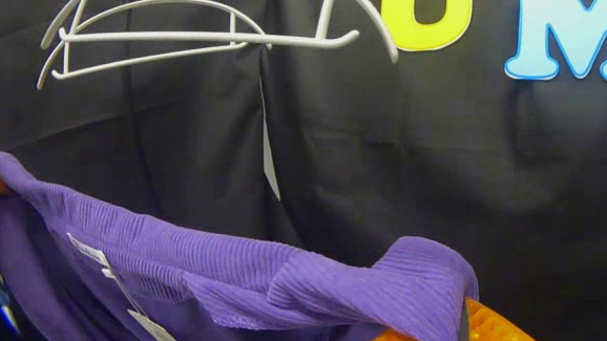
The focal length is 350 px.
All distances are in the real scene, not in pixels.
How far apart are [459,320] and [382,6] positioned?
3.104 feet

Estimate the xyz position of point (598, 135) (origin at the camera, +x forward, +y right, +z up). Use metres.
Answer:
(0.455, 0.555, 0.072)

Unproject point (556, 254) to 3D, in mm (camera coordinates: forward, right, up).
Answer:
(554, 523, -228)

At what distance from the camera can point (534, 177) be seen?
1.876 feet

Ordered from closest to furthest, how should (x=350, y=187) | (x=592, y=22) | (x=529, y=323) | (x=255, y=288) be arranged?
1. (x=255, y=288)
2. (x=592, y=22)
3. (x=529, y=323)
4. (x=350, y=187)

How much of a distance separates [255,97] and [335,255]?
0.699 meters

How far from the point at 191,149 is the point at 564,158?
4.168ft

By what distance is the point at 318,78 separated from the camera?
1.012 m

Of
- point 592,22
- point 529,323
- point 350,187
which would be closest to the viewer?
point 592,22

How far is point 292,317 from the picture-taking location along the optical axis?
0.157 metres

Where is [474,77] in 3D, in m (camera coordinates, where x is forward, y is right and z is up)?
(0.652, 0.371, 0.243)

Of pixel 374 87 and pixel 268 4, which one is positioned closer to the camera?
pixel 374 87

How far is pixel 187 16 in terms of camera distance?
128.6 centimetres

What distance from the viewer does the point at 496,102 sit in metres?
0.619

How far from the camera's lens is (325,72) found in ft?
3.260

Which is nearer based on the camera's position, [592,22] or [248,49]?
[592,22]

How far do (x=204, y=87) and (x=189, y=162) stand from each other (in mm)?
327

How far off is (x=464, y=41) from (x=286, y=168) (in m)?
0.746

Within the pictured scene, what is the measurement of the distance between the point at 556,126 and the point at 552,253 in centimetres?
32.7

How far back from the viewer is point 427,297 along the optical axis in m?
0.120

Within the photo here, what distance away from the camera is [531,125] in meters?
0.563

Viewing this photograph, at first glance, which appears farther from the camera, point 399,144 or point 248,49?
point 248,49

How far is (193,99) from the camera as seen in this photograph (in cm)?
129.7
